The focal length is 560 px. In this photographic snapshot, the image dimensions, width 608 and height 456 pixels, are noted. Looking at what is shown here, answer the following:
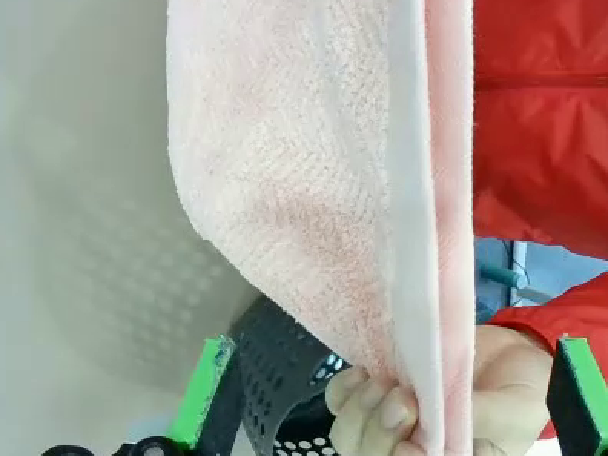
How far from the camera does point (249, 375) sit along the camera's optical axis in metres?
0.522

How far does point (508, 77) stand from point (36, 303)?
0.523m

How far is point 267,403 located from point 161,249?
0.201m

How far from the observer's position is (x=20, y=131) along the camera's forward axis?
483 mm

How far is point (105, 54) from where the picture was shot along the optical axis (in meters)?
0.504

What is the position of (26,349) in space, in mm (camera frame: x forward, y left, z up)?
(520, 289, -125)

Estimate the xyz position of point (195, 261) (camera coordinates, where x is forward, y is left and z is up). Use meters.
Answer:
(0.587, 0.116, -0.036)

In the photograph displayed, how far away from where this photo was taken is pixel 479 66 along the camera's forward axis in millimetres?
537

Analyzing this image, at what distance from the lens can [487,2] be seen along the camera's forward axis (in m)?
0.531

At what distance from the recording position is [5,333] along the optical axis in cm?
50.7

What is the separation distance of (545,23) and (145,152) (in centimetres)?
40.8

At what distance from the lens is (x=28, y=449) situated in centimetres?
53.4

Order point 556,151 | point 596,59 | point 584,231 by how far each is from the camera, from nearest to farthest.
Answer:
1. point 596,59
2. point 556,151
3. point 584,231

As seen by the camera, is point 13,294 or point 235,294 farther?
point 235,294

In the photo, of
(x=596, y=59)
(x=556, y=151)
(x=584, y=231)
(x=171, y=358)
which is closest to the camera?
(x=596, y=59)

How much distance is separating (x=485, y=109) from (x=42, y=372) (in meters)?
0.539

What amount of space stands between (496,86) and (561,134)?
92mm

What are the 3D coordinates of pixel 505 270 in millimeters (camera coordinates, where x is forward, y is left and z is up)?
(2030, -769, -169)

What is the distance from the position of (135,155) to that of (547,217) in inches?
16.97

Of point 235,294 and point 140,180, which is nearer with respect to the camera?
point 140,180

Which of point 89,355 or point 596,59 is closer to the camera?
point 596,59

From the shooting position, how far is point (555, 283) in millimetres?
2199

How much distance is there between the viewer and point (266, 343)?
52.5 cm
